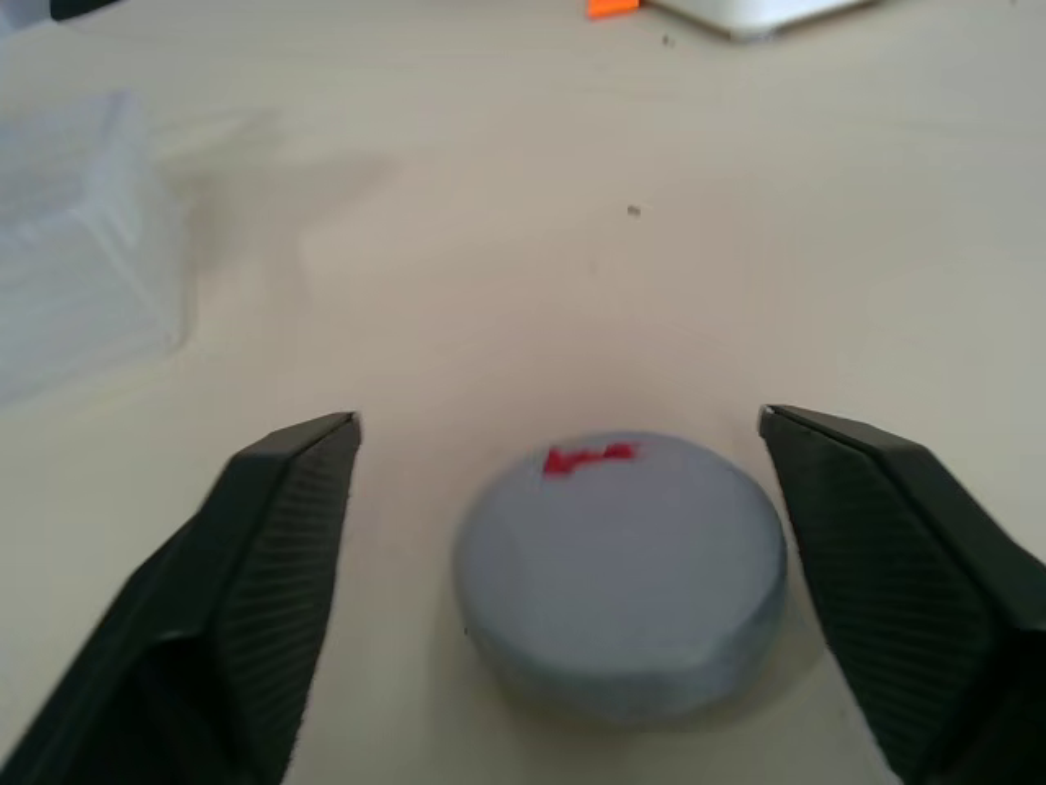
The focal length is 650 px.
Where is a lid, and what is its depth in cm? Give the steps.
Pixel: (621, 565)
Opposite edges: (456, 578), (785, 578)
Span in pixels = 785 − 456 = 329 px
Actual span ≈ 4.2 cm
Depth = focal length × actual span / span in pixels = 650 × 4.2 / 329 = 8.3 cm
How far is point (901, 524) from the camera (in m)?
0.066
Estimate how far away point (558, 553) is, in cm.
8.6
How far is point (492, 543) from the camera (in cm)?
8.9
